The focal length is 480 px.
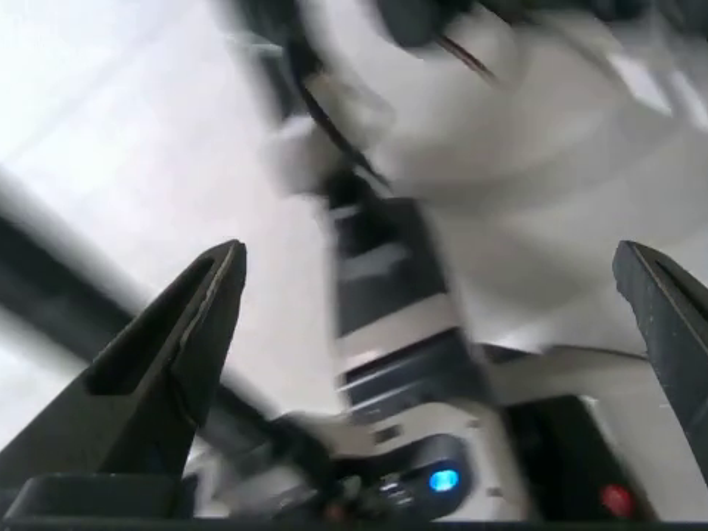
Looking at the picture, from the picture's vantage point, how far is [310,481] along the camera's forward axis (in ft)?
1.436

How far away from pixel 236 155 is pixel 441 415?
0.497 meters

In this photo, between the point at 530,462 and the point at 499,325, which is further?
the point at 499,325

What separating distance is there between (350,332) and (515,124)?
1.238ft

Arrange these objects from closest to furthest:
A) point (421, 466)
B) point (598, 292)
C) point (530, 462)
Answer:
point (421, 466)
point (530, 462)
point (598, 292)

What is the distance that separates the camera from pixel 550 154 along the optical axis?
0.703 m

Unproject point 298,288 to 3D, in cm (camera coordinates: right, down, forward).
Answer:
(-10.1, 4.3, 92.6)

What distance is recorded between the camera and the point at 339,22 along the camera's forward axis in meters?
0.588

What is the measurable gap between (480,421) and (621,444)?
0.914 feet

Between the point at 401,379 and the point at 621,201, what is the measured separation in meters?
0.507

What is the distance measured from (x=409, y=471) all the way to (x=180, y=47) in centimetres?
59.7

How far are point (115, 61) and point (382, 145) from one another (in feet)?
1.229

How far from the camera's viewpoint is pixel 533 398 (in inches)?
27.07

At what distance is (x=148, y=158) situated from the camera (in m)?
0.769

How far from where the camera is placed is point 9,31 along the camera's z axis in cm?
66.3

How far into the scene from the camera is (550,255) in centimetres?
84.0

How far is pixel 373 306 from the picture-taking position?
592 mm

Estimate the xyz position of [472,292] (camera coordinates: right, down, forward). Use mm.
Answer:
(227, 52, 905)

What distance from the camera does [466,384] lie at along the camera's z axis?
0.511 metres

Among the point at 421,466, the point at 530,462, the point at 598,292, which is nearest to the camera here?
the point at 421,466

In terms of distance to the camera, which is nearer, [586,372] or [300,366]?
[586,372]

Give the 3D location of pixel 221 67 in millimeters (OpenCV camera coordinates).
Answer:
(-177, -270, 677)
